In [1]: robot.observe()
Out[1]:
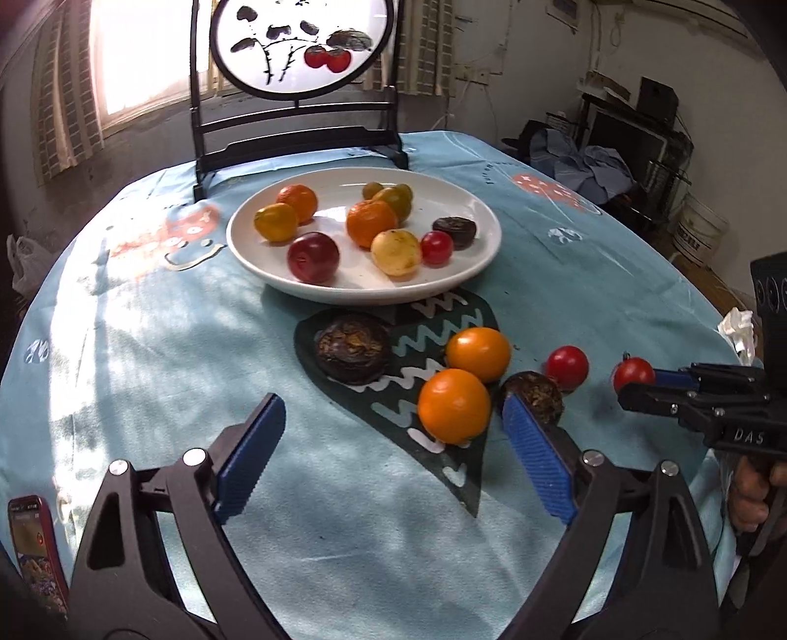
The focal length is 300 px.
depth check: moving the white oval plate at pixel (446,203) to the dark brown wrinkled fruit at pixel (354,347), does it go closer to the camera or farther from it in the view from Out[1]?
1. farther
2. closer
2.
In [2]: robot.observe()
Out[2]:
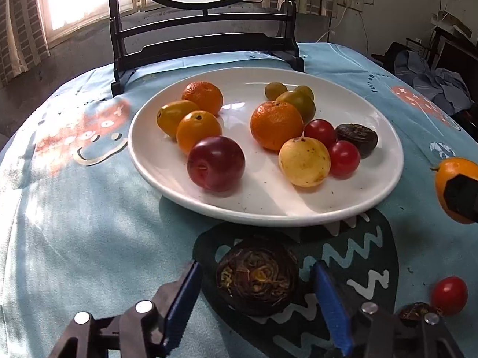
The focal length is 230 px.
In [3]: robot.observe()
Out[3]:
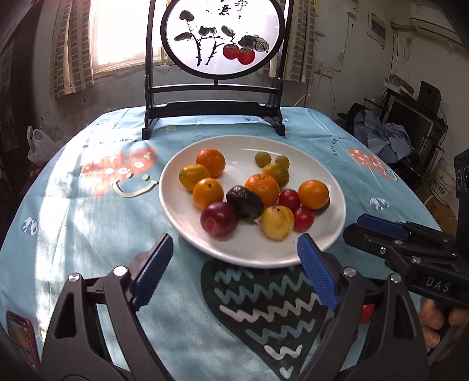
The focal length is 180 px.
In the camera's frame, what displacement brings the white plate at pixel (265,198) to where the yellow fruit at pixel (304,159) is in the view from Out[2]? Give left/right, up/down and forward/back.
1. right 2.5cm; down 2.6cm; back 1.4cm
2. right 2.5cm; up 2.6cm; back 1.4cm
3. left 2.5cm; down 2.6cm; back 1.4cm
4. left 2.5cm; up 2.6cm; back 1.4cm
2.
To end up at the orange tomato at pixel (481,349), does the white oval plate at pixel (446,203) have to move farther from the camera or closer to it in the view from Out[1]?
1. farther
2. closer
2.
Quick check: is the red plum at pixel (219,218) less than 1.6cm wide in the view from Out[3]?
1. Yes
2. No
2.
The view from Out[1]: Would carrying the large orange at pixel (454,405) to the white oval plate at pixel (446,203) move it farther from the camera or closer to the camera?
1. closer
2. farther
2.
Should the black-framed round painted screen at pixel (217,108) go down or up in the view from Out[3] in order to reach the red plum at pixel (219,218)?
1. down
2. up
1.
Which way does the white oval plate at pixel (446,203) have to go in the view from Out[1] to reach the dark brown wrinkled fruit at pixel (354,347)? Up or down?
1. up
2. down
2.
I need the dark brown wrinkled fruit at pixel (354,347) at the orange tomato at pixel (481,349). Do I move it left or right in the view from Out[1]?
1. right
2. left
1.
